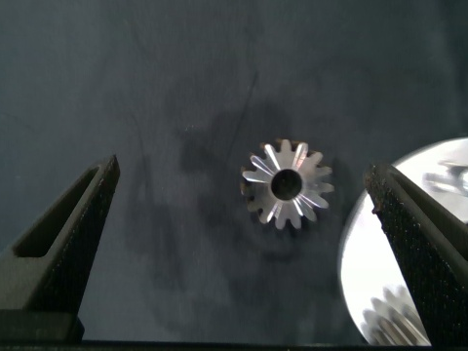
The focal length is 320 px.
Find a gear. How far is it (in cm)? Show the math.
Location: (284, 188)
Edges: (285, 139), (289, 219)
Size in the image = √((289 - 285)² + (219 - 139)²) = 80 px
Actual size ≈ 3.8 cm
Depth = focal length · actual size / size in the image = 320 · 3.8 / 80 = 15.2 cm
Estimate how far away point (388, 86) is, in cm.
16.5
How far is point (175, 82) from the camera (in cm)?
16.8
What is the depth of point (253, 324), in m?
0.18
